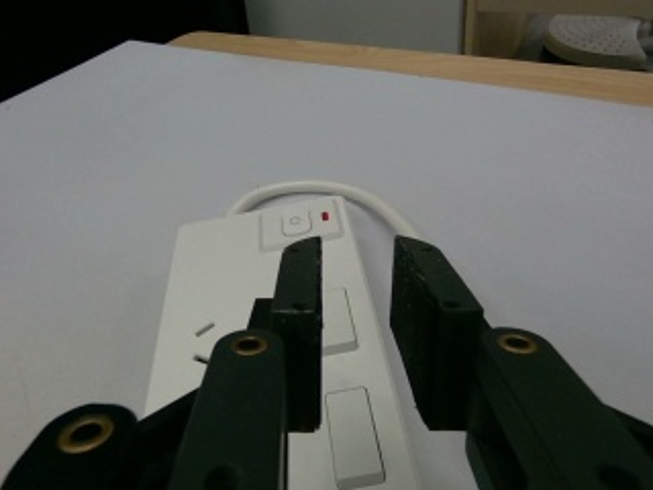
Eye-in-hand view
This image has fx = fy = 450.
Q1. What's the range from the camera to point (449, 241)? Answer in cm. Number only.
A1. 22.1

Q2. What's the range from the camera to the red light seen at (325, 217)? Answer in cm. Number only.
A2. 20.6

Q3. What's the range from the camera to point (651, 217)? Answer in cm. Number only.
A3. 21.3

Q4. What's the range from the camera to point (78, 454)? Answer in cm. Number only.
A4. 5.6

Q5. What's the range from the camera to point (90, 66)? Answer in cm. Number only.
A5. 51.6

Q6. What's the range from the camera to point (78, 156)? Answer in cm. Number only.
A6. 35.0

